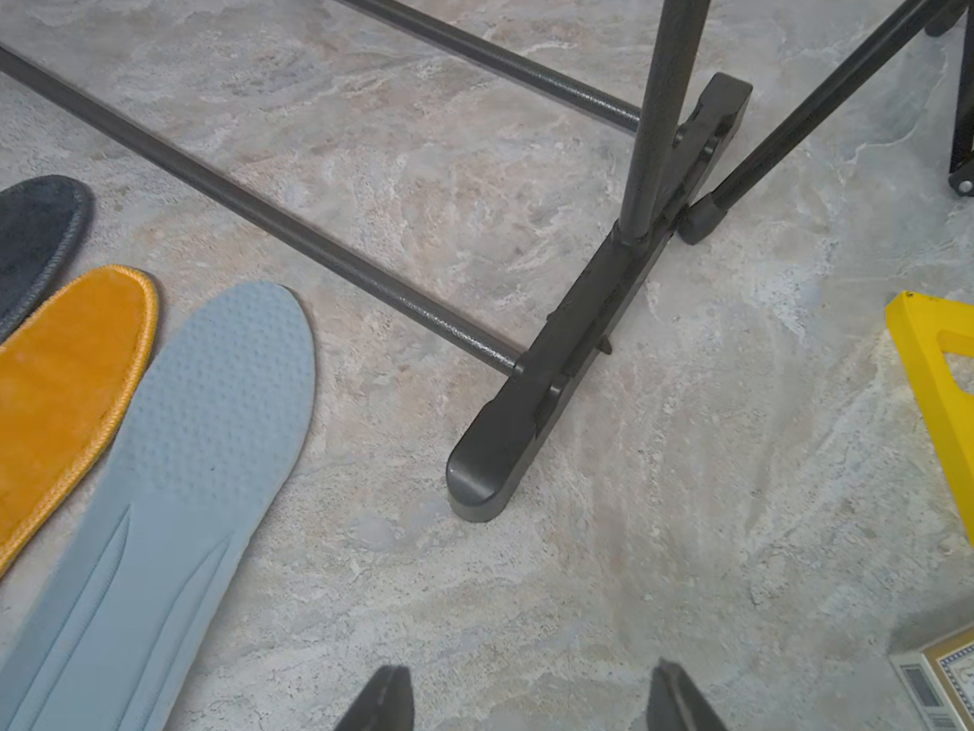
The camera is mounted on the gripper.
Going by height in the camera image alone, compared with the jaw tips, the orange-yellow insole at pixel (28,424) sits higher.
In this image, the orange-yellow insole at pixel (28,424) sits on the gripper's left.
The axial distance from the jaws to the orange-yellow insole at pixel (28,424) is 148 mm.
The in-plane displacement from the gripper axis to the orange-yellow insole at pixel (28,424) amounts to 234 mm left and 37 mm down.
